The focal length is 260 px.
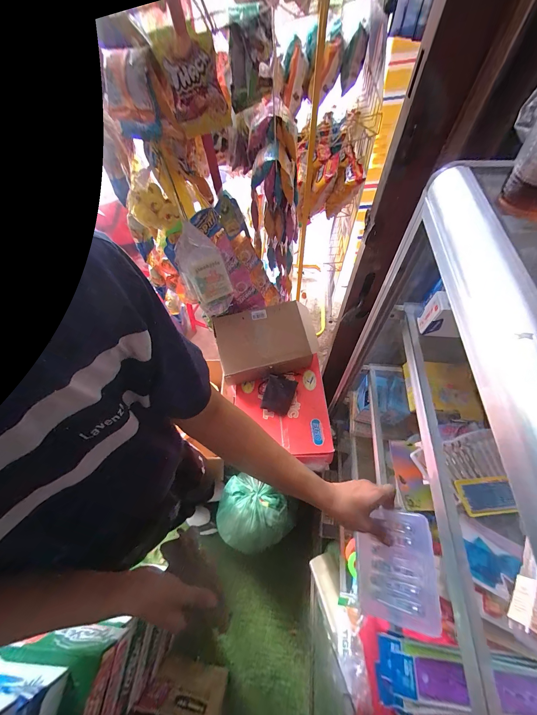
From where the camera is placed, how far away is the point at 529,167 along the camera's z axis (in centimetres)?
20.8

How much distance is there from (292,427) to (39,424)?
662 mm

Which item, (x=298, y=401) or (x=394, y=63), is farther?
(x=394, y=63)

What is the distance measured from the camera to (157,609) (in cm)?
33.5

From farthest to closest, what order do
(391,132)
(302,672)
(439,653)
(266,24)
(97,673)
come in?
(391,132), (302,672), (97,673), (266,24), (439,653)

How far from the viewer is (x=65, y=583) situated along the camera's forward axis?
32.3 centimetres

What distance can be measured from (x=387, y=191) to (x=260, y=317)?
481mm

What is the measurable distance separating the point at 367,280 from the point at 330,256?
817 mm

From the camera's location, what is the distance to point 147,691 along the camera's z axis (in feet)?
2.59

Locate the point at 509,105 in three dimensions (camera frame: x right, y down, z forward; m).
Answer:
(0.349, -0.366, 0.372)

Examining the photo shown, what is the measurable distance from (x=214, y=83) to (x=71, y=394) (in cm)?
52.5

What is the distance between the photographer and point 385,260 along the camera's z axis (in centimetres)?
59.2

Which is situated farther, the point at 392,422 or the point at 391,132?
the point at 391,132

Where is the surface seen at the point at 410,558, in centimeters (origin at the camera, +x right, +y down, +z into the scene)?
(22.6, 32.1, 41.1)

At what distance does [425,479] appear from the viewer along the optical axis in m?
0.47

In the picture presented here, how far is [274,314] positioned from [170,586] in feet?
2.31

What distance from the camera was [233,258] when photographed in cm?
75.6

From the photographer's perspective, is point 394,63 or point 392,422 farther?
point 394,63

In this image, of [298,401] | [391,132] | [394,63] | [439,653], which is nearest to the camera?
[439,653]

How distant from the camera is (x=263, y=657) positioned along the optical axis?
0.98 metres

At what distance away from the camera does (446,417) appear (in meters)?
0.53

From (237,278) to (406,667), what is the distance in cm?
85.7

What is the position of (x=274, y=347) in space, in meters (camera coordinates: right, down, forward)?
(0.020, -0.033, 0.843)
